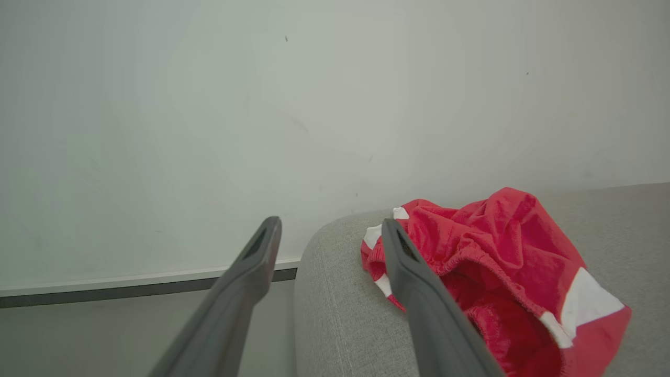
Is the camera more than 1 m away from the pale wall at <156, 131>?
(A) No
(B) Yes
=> A
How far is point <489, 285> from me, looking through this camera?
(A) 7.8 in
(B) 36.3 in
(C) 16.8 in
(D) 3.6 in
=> A
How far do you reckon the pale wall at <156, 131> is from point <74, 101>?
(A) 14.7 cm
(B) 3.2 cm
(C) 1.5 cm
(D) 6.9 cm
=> A
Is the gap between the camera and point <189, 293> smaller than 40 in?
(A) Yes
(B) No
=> A
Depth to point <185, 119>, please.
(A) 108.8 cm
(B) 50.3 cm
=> B
